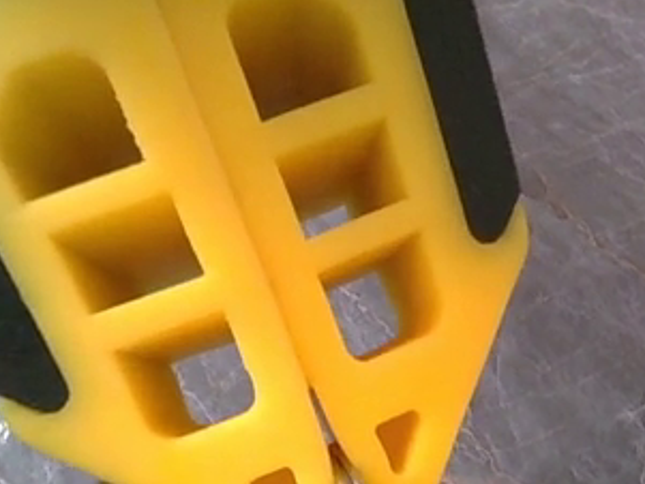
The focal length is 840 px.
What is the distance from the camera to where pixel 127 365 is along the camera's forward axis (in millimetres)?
80

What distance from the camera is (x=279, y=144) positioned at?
0.078 m

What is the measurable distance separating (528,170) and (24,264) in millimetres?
265

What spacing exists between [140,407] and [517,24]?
1.126ft

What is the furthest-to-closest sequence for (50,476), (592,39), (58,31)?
(592,39), (50,476), (58,31)

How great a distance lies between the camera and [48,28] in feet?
0.237

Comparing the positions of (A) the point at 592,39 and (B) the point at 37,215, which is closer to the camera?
(B) the point at 37,215

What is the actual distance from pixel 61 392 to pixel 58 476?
0.192m

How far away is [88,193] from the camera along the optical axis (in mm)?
75

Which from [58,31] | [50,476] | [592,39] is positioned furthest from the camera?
[592,39]

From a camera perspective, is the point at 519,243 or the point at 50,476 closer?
the point at 519,243

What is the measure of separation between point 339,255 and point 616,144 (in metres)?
0.268

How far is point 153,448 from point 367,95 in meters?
0.038

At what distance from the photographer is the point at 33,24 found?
0.072 meters

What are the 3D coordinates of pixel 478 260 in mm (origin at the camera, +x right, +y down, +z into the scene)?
(16, 2, 82)

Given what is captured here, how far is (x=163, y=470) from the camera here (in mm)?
79

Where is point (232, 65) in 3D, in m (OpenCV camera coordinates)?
(-0.008, -0.015, 0.076)

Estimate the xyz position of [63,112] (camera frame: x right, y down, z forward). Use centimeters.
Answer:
(-2.3, -1.1, 7.9)

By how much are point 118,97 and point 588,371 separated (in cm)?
20.9

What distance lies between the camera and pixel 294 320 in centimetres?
8.0

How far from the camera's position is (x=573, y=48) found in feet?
1.204

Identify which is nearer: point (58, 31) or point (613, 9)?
point (58, 31)

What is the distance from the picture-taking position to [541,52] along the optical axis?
0.367m
